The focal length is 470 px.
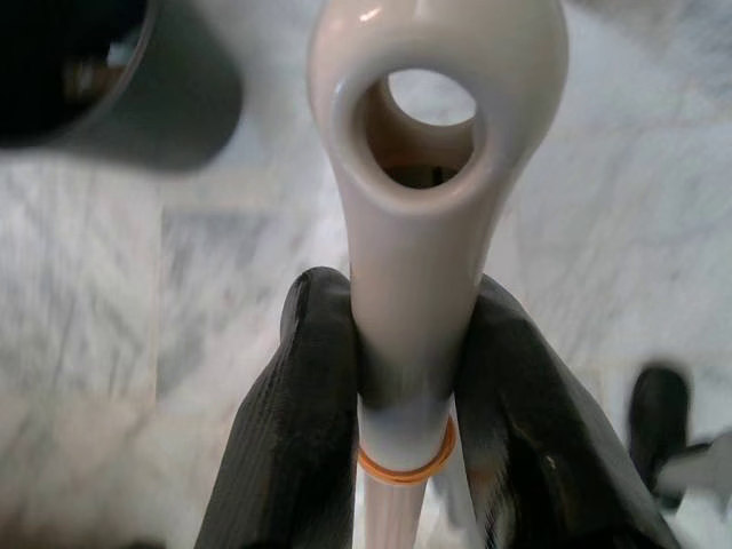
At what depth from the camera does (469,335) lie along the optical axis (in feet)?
0.26

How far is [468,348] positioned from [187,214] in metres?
0.71

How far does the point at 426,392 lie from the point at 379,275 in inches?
1.16

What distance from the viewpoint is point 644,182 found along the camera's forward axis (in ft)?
2.08

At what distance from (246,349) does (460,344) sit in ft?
2.21

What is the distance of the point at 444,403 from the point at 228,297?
0.66 meters

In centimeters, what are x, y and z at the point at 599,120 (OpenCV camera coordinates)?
(31.3, -20.8, 63.8)

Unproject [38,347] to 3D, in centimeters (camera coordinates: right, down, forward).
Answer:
(-54.3, 12.2, 75.9)

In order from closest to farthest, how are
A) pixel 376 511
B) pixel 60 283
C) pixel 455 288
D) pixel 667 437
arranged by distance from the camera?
pixel 455 288
pixel 376 511
pixel 667 437
pixel 60 283

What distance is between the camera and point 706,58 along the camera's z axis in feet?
2.06

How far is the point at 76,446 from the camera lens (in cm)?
76.4

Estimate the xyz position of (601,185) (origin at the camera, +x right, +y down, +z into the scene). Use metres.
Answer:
(0.315, -0.118, 0.639)

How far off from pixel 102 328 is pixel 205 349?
17.6cm

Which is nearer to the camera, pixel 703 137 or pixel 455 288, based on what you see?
pixel 455 288

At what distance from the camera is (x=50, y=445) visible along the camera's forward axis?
771mm

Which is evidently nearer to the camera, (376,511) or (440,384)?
(440,384)

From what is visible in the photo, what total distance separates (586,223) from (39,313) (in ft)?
2.80

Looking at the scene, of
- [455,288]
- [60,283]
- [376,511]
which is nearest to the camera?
[455,288]

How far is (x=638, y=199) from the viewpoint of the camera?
635 mm

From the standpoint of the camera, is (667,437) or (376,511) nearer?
(376,511)

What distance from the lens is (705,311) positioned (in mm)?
629

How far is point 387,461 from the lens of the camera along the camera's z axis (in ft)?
0.35

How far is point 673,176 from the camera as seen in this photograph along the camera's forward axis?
631mm
